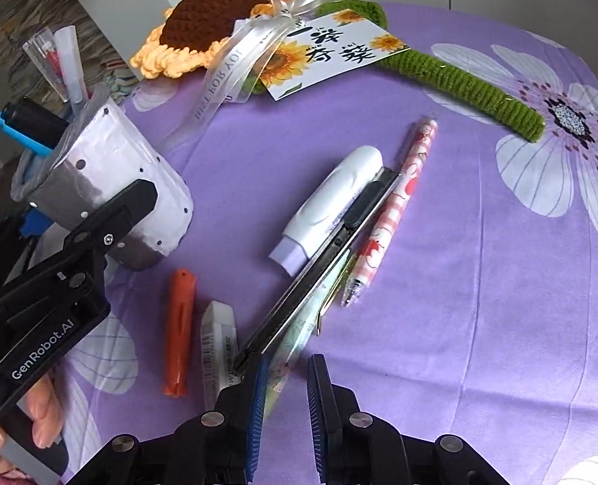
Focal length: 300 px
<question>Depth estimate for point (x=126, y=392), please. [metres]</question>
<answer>0.137 m</answer>
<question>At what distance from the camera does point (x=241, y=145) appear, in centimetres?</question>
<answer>20.1 cm</answer>
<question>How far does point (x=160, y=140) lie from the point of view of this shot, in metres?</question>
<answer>0.235 m</answer>
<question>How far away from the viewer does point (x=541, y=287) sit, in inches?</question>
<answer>4.5 in</answer>
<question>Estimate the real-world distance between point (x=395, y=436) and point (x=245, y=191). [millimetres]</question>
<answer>154 mm</answer>
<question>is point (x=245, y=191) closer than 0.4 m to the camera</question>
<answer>yes</answer>
